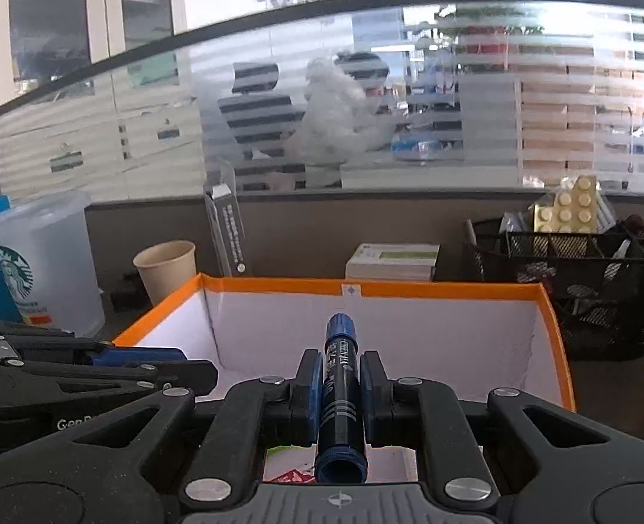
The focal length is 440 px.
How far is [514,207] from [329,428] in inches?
15.79

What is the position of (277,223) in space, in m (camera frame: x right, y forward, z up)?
(-0.054, 0.535, 0.047)

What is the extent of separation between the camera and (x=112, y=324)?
539 mm

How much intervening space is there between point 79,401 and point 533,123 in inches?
17.50

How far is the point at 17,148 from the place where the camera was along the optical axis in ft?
2.24

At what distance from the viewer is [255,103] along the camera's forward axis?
0.49 metres

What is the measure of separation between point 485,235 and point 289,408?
35.5 cm

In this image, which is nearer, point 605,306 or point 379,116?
point 605,306

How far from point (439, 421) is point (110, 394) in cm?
11.6

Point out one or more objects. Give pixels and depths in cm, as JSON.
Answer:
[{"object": "marker", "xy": [340, 384], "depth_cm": 11.3}, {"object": "orange box", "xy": [476, 341], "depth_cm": 31.6}]

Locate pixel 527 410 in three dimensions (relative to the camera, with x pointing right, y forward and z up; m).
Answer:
(0.041, 0.079, -0.030)

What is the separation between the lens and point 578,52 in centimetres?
35.3

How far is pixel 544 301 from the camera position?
269 millimetres

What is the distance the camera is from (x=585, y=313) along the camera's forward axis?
351 millimetres

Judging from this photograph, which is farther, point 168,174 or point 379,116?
point 168,174

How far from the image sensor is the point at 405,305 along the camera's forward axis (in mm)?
325

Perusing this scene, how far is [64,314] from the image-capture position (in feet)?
1.57

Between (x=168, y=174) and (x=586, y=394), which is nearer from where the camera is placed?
(x=586, y=394)
